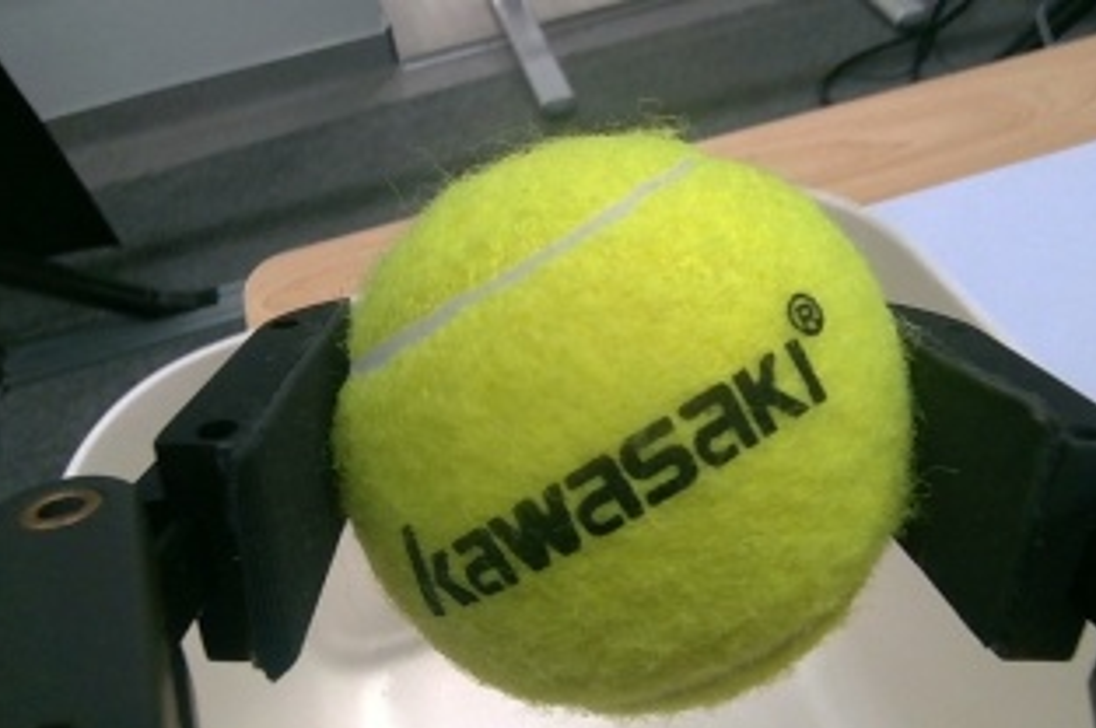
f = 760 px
> What gripper opening do I need for the fuzzy yellow tennis ball, in centimetres?
5.3
> Tell me how far into the scene the fuzzy yellow tennis ball sits, measured from the camera. [centimetres]
5.7
